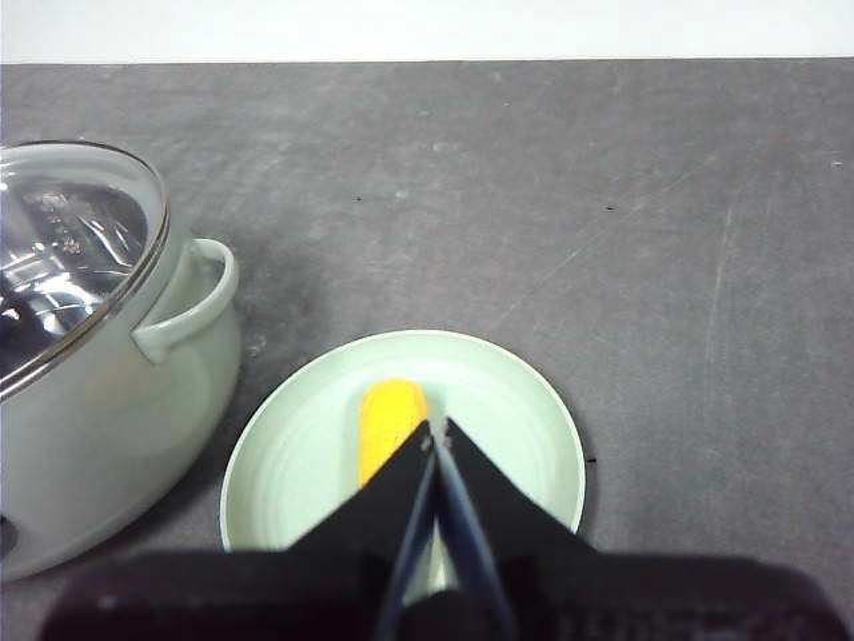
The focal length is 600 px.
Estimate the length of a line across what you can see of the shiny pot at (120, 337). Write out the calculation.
Real span ~ 22.0 cm
Opposite edges: (120, 151), (120, 528)
Apparent span = 528 - 151 = 377 px
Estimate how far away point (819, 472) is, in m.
0.332
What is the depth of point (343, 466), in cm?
36.2
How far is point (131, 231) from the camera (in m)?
0.386
